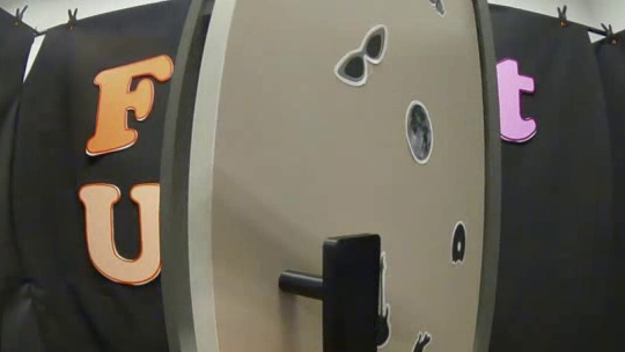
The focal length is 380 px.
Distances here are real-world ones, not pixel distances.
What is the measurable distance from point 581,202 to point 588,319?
0.392 meters

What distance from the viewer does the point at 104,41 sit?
0.978m

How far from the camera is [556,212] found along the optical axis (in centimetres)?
86.5

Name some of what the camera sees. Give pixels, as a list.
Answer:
- grey shoe cabinet door [310,167]

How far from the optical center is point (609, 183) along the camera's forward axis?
83.5 cm

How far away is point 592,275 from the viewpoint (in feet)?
2.647

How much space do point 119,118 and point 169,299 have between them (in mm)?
821

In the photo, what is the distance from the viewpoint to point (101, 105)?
94.0 cm

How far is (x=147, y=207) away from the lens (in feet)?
2.876

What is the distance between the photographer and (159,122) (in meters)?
0.901

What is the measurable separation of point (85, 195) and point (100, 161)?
11.1 centimetres

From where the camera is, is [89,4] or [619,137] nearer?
[619,137]

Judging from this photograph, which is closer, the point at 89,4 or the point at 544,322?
the point at 544,322

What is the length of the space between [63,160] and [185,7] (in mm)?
595

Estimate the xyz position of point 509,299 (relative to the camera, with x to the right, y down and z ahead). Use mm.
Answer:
(528, 371, 869)

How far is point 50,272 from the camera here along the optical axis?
0.871 meters

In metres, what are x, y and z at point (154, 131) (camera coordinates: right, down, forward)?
(-0.400, -0.139, 0.901)
